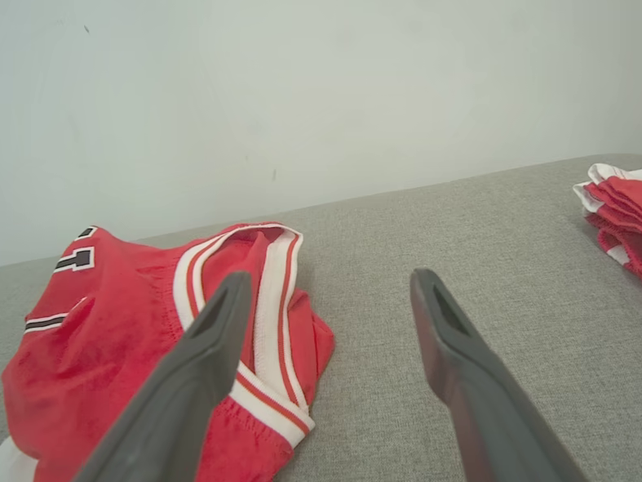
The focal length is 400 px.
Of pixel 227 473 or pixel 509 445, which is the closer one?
pixel 509 445

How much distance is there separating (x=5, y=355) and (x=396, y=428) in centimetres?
32.0

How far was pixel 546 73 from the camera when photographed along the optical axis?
1.743 feet

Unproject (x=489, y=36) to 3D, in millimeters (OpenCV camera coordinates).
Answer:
(219, -265, 518)

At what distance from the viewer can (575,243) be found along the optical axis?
292mm

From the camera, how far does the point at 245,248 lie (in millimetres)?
266

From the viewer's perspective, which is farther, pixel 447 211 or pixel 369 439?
pixel 447 211

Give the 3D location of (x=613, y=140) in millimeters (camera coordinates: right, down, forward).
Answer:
(429, -148, 561)

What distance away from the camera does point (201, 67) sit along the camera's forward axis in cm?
56.3

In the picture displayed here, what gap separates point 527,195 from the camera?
1.232 feet

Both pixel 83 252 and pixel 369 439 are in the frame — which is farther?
pixel 83 252

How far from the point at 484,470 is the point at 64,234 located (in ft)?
2.56

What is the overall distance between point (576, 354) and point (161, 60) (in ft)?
1.93

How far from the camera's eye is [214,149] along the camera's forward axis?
61.3 cm

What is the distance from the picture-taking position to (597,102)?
541mm

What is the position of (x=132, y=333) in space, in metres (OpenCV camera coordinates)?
(-0.094, 0.046, 0.200)

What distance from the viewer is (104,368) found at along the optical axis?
194 millimetres

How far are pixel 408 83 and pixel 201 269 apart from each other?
43.5 centimetres

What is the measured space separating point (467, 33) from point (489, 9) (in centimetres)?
3.5

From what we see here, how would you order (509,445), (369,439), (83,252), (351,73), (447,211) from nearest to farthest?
(509,445) → (369,439) → (83,252) → (447,211) → (351,73)

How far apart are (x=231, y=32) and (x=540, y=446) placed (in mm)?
589

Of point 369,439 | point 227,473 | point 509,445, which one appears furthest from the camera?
point 369,439

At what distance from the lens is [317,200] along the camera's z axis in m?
0.64
